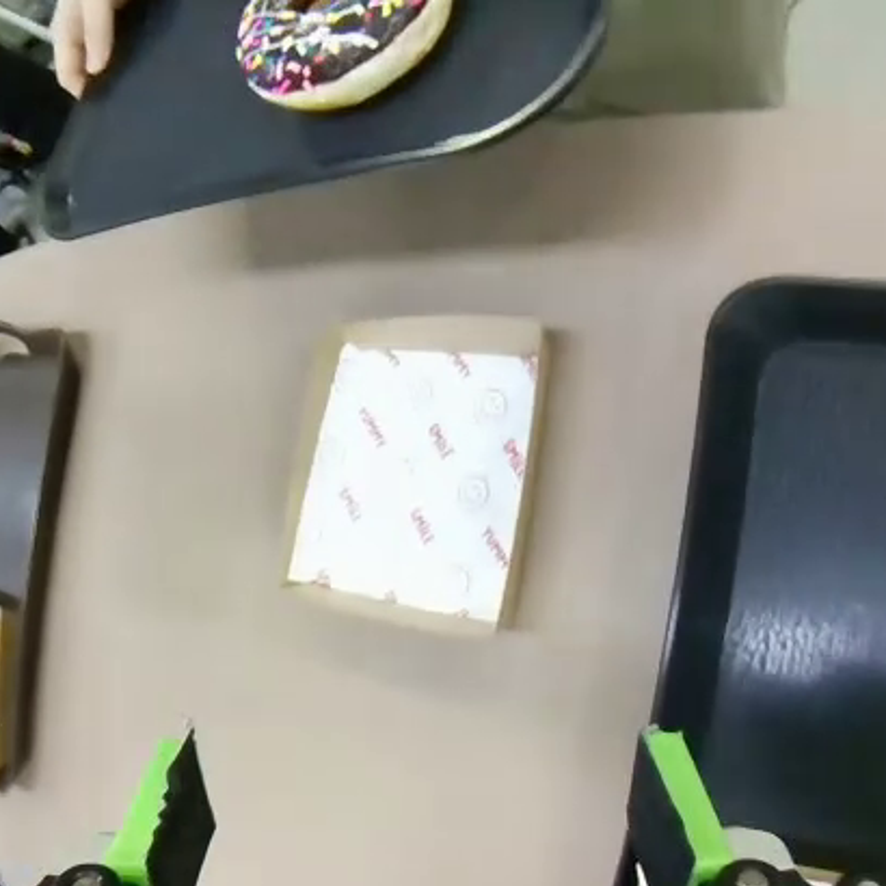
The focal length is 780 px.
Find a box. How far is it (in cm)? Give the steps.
Location: (422, 478)
Endpoints: (394, 620), (435, 316)
Span in the image = √((435 − 394)² + (620 − 316)²) = 307 px
Physical span ≈ 16.0 cm
Depth = focal length × physical span ÷ span in the image = 780 × 16.0 ÷ 307 = 40.7 cm
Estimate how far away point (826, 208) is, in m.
0.29
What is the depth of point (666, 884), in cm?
10.7
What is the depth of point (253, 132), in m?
0.32
